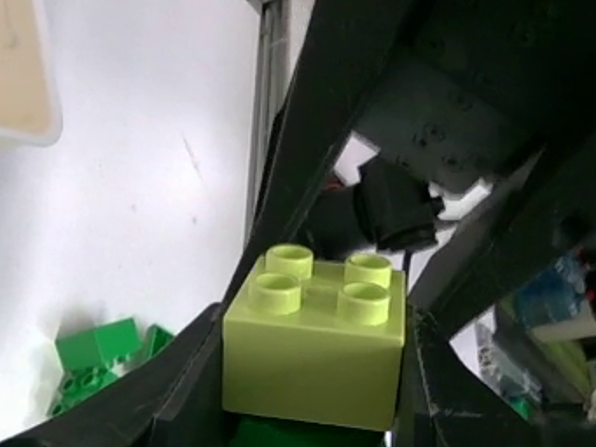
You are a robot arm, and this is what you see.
**Is the distance from the camera to the surface at 581,166 greater than the distance to the surface at 228,86? Return a boolean.**
False

**From where this photo was taken, how far away is the surface at 348,189, in centimeters? Number only.**
61.6

**Which object, the surface at 235,11 or the surface at 476,292, has more distance to the camera?**
surface at 235,11

**Compute the norm of the vector from the surface at 581,166 to the surface at 228,86. Use centimeters. Number only.**
51.2

**Work out how far the surface at 446,105 is from the camera's viewpoint. Use centimeters. Number only.**
17.1

**What's the distance between the surface at 446,105 and the surface at 235,11, in centimeters? Number only.**
54.2

